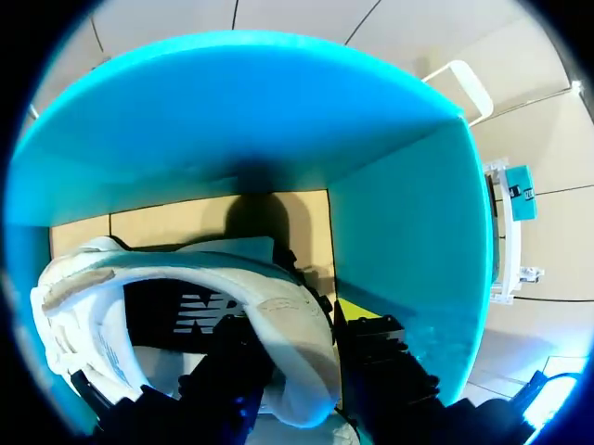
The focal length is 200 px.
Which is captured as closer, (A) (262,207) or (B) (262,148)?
(B) (262,148)

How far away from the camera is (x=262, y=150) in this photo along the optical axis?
3.13 inches

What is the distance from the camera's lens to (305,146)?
80mm

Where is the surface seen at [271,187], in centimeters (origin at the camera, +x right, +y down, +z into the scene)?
(-3.0, -3.1, 14.5)

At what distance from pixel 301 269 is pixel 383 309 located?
7.8cm

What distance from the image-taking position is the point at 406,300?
9.4cm

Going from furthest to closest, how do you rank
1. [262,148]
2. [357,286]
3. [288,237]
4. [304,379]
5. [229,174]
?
[288,237] → [357,286] → [229,174] → [262,148] → [304,379]

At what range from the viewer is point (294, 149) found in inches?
3.29

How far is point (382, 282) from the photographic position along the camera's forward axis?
4.45 inches

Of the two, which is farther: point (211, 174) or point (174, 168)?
point (211, 174)

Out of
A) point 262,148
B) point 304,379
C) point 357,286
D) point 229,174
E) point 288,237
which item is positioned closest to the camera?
point 304,379

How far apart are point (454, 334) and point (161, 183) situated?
6.70 inches

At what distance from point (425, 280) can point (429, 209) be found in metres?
0.034

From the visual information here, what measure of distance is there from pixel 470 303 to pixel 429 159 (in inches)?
2.54

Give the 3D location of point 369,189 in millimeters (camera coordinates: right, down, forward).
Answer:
(37, -24, 117)

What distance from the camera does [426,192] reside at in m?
0.076

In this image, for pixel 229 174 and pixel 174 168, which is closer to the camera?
pixel 174 168

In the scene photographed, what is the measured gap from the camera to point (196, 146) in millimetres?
62

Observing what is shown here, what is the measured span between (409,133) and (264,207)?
12.2 centimetres

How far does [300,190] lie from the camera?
0.164 meters

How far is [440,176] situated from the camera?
67 mm

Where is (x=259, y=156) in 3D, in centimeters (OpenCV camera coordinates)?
(-2.4, -3.4, 8.5)
